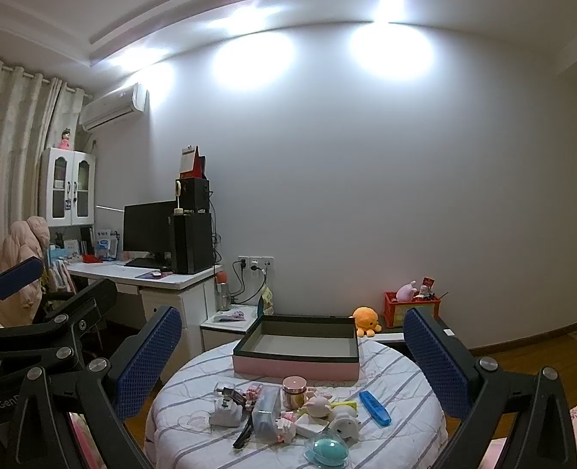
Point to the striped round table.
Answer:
(382, 464)

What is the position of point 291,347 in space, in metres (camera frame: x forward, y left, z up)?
(0.668, -0.008, -0.302)

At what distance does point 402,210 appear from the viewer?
1.569 meters

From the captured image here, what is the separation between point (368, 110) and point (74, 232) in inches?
111.02

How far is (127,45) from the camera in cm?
151.9

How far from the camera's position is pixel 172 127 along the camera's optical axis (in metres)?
1.865

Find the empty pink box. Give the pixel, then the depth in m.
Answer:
[296,364], 0.517 m

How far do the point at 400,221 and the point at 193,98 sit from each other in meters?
1.781

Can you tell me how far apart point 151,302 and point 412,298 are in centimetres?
151.9

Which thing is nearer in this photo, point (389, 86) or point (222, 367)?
point (222, 367)

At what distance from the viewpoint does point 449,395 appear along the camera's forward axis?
0.226ft

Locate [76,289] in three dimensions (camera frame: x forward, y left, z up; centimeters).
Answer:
(151.6, 161.4, -42.4)

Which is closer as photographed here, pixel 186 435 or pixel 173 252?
pixel 186 435

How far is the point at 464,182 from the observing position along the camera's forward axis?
1.470 meters

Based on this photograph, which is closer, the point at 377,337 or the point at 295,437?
the point at 295,437

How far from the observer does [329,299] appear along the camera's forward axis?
1690mm

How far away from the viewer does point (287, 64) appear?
1.657m

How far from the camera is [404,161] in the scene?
154.6 centimetres

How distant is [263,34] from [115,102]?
143.6 centimetres
